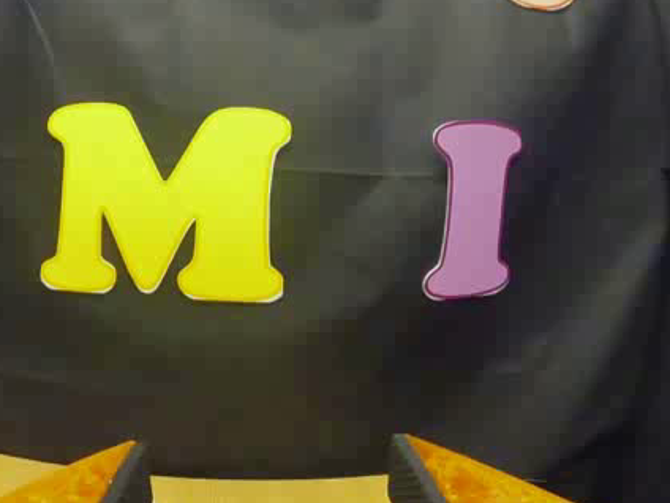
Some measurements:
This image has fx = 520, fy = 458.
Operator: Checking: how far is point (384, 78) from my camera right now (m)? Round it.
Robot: About 0.76 metres
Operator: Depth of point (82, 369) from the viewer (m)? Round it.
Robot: About 0.71 metres
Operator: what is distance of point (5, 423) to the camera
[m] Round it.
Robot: About 0.68 metres
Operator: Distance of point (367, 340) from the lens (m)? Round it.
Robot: About 0.79 metres
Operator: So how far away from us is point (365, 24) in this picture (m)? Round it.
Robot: About 0.75 metres
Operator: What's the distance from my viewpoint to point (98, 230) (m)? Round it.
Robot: About 0.69 metres
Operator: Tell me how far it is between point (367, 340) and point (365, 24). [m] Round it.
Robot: About 0.58 metres
